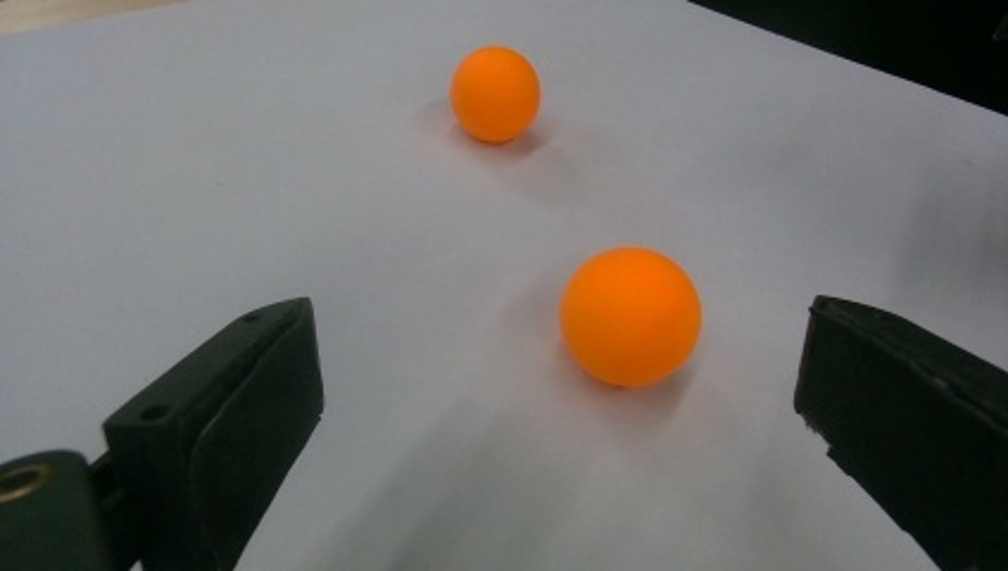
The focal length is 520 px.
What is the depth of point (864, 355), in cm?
7.0
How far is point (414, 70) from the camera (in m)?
0.28
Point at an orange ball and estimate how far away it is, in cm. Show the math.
Location: (631, 298)
Edge pixels: (562, 317), (700, 317)
Span in pixels = 700 - 562 = 138 px
True span ≈ 3.7 cm
Depth = focal length · true span / span in pixels = 520 · 3.7 / 138 = 13.9 cm
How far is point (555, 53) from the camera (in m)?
0.31
